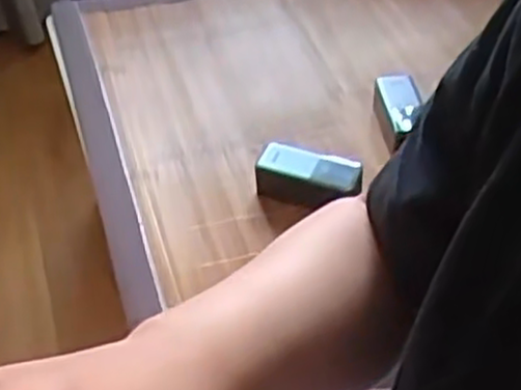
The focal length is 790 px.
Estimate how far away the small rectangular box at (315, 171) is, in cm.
104.5
